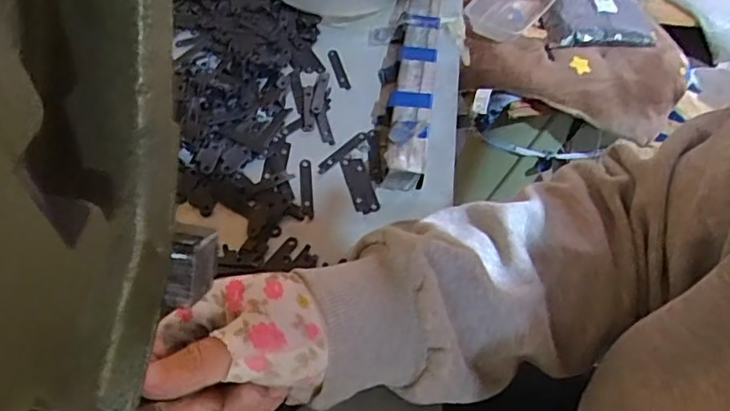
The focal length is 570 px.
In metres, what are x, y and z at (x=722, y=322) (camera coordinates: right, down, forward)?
(0.145, 0.048, 0.252)

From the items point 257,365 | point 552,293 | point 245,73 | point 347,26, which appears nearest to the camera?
point 257,365

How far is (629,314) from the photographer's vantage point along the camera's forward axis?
33.9 cm

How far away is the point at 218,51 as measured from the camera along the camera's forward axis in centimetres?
50.0

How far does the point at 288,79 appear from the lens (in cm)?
48.4

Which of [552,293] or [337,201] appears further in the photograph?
[337,201]

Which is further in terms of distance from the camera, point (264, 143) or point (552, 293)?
point (264, 143)

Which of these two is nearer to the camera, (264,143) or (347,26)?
(264,143)

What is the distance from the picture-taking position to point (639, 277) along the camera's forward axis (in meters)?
0.336

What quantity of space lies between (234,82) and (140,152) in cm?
34.9

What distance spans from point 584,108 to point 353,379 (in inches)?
30.23

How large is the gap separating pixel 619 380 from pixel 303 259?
0.645ft

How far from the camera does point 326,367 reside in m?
0.276

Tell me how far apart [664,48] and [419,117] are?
744mm

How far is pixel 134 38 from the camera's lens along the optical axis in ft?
0.419

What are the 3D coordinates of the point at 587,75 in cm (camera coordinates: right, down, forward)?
(35.1, -20.9, 95.2)

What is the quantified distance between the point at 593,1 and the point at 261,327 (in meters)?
0.955

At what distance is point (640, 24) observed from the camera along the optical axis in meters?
1.009

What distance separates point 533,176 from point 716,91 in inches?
27.76

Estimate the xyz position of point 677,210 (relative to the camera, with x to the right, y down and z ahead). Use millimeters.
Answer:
(162, 2, 320)

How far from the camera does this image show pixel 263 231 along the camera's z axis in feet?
1.307

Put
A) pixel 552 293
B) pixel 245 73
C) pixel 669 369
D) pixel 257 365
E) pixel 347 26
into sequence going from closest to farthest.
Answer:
pixel 257 365 → pixel 669 369 → pixel 552 293 → pixel 245 73 → pixel 347 26

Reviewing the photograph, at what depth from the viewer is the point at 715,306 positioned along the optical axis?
0.824ft
